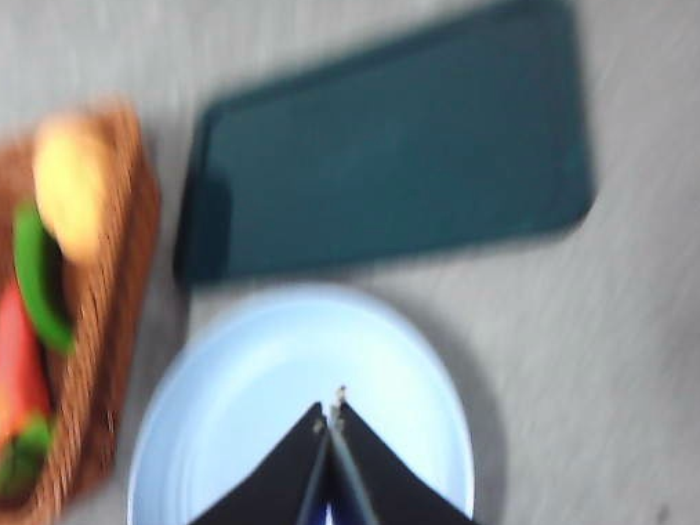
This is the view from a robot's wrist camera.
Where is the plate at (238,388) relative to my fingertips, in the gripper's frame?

Left 2.2 inches; down 4.5 inches; forward 8.9 inches.

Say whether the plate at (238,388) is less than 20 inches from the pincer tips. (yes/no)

Yes.

